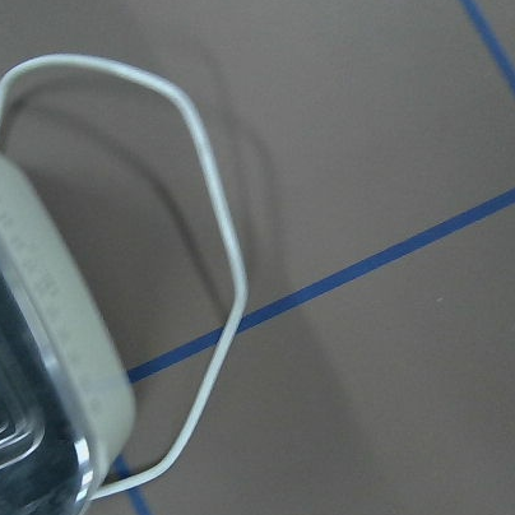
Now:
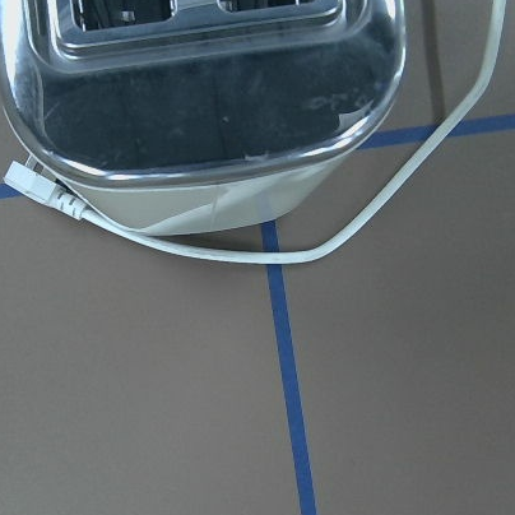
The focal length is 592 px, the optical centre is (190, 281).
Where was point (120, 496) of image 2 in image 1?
out of view
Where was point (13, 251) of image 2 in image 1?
hidden
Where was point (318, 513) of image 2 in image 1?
out of view
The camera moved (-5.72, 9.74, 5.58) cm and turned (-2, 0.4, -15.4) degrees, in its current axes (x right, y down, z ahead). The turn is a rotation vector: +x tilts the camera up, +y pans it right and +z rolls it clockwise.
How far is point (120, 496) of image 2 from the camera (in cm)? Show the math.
Same point in image 1: out of view, so can't triangulate
Depth ≈ 38.8 cm
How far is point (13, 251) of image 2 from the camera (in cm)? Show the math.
Same point in image 1: hidden, so can't triangulate
Depth ≈ 39.5 cm
